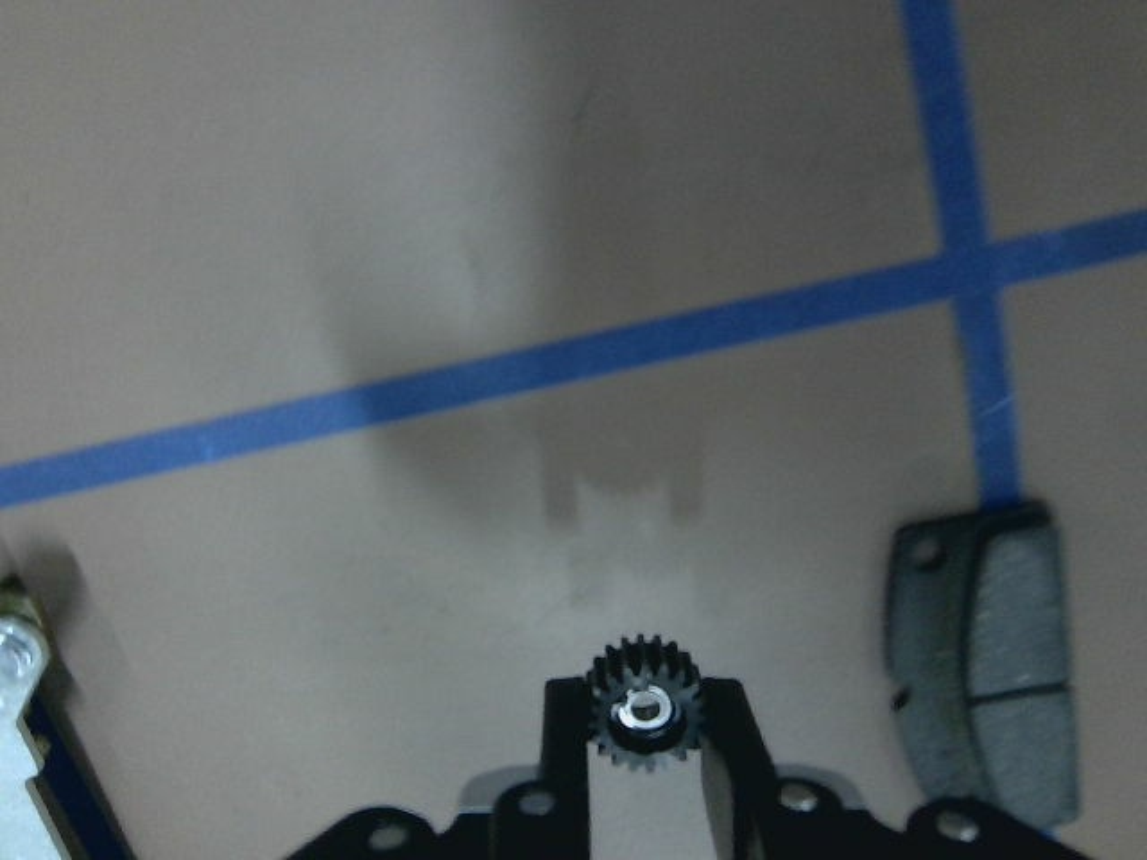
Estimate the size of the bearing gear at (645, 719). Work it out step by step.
Actual size ≈ 2.3 cm
Edges: (642, 636), (648, 769)
Size in the image = √((648 - 642)² + (769 - 636)²) = 133 px
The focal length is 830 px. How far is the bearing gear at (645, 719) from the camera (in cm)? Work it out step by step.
Depth = focal length · actual size / size in the image = 830 · 2.3 / 133 = 14.4 cm
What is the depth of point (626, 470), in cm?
18.7
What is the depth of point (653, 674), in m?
0.146
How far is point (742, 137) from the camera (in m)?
0.165
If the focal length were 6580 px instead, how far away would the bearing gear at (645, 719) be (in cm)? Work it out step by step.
Depth = focal length · actual size / size in the image = 6580 · 2.3 / 133 = 113.8 cm
